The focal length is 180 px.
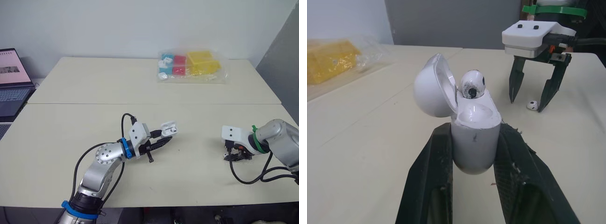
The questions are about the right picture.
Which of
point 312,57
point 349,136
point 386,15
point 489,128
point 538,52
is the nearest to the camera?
point 489,128

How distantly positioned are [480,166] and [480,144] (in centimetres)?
1.2

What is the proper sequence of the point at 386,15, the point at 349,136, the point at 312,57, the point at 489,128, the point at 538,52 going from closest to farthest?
the point at 489,128, the point at 538,52, the point at 349,136, the point at 312,57, the point at 386,15

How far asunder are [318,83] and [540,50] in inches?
19.00

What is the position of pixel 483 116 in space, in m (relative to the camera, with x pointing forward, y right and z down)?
(0.072, 0.010, 0.001)

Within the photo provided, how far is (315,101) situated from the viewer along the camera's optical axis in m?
0.363

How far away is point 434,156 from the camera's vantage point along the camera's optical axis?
0.066 m

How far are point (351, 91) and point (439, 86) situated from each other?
39.8 cm

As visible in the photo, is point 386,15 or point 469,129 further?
point 386,15

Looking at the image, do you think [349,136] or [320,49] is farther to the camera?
[320,49]

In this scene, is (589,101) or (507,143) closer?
(507,143)

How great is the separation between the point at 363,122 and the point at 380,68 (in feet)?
0.889

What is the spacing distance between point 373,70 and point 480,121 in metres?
0.507

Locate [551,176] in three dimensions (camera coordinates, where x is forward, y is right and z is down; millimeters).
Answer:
(62, 32, 22)

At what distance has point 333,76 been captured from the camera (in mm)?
461

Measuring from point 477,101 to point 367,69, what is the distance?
1.679 ft

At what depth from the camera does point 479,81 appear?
8.0cm

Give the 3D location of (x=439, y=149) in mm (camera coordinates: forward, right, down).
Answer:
(68, -7, 14)

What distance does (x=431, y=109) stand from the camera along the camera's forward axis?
0.074m

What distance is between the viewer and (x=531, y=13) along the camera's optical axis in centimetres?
22.8

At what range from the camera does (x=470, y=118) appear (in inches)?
2.81

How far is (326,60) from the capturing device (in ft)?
1.502

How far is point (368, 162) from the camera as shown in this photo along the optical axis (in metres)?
0.216
